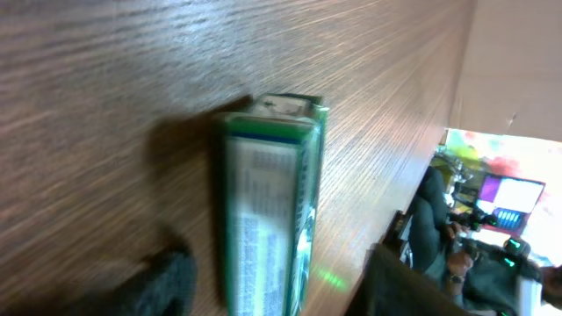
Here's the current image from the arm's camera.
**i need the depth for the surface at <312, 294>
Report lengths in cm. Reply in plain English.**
It's 21.2 centimeters away.

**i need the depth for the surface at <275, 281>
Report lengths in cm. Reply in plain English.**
It's 9.9 centimeters away.

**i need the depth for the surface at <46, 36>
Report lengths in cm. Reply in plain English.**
It's 5.3 centimeters away.

